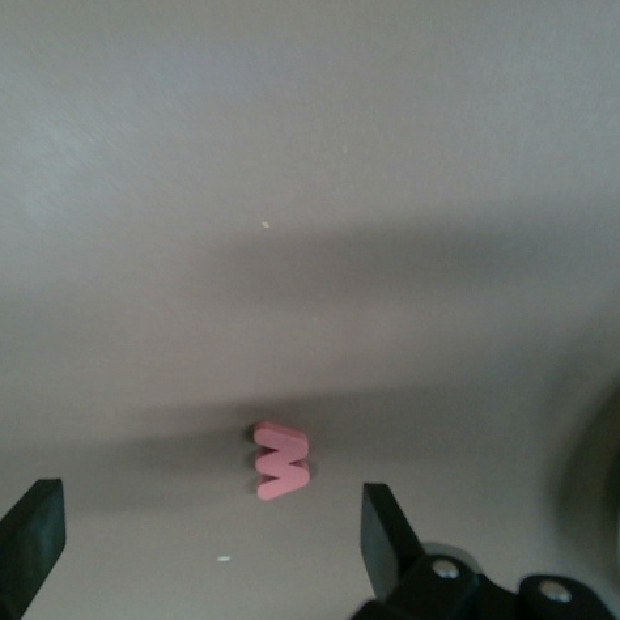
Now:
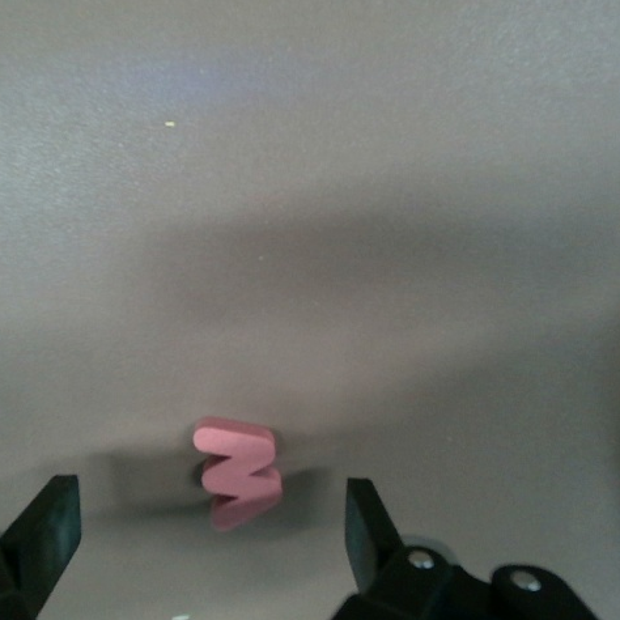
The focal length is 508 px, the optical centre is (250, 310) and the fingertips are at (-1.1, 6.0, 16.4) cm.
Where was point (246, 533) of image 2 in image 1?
[283, 501]
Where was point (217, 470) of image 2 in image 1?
[265, 458]
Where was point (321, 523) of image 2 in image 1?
[347, 495]
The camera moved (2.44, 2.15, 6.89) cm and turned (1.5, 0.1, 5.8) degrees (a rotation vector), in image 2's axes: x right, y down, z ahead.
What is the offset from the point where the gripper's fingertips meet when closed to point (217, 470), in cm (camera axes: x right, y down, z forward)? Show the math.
Same point in image 1: (265, 458)
Lens distortion: small
With the camera's turn undone = (265, 458) rotated by (-1.5, -0.1, -5.8) degrees = (280, 470)
Shift in x = 280 - 217 = 63 px
Pixels from centre = 280 - 250 = 30 px
Depth = (focal length * move right - pixels from centre * move ahead) / shift = (508 * 2.44 - 30 * 6.89) / 63 = (1239.52 - 206.7) / 63 = 1032.82 / 63 = 16.4 cm
Right of the camera = (x - centre x) * depth / focal length = (217 - 250) * 16.4 / 508 = -1.1 cm
Down from the camera = (y - centre y) * depth / focal length = (470 - 310) * 16.4 / 508 = 5.2 cm
Offset = (right, down, depth) - fingertips = (-1.1, 5.2, 16.4) - (-1.1, 6.0, 16.4) = (0.0, -0.8, 0.0) cm
If I closed now, would that point be between the fingertips? yes
